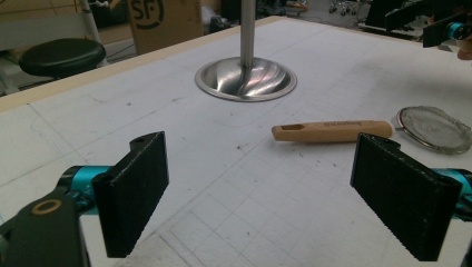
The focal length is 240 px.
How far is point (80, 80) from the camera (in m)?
0.349
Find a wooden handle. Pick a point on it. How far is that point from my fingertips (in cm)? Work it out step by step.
Where the fingertips would meet: at (256, 149), depth ≈ 11.4 cm
Wooden handle: at (328, 131), depth ≈ 23.3 cm
Ahead = object depth - fingertip depth = 23.3 - 11.4 = 11.9 cm
Right of the fingertips ≈ 8.0 cm
Down from the fingertips ≈ -0.9 cm
Total distance = √(ahead² + right² + down²) = √(11.9² + 8.0² + (-0.9)²) = 14.4 cm
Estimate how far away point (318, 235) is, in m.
0.169
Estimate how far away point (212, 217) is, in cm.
17.8
